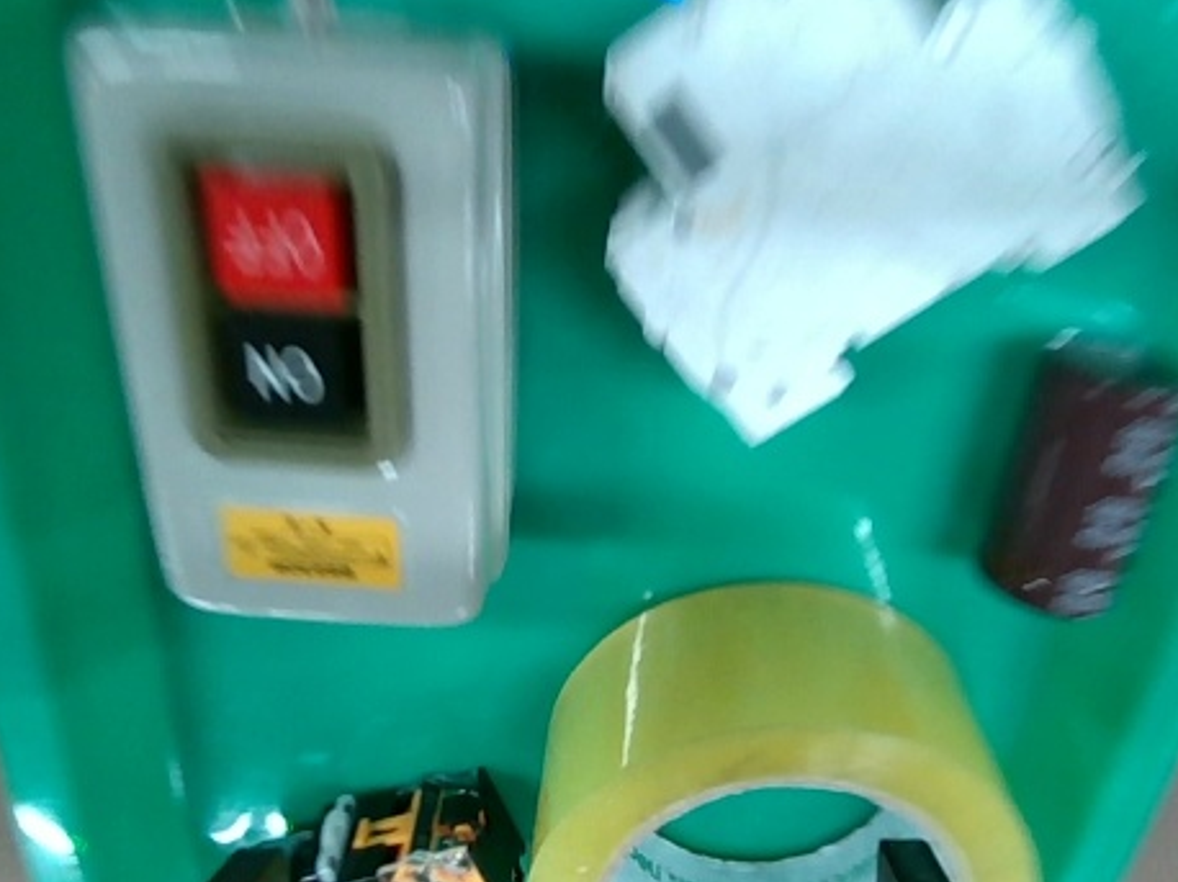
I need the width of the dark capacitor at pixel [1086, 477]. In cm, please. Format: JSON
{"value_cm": 2.7}
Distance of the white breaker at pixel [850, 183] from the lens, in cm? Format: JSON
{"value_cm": 15.7}
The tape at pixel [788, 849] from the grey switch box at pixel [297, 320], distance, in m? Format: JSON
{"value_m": 0.199}
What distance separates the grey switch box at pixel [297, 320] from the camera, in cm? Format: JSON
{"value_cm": 15.2}
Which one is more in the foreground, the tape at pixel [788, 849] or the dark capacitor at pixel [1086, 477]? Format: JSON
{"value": "dark capacitor"}
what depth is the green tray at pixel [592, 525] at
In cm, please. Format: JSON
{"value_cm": 22.6}
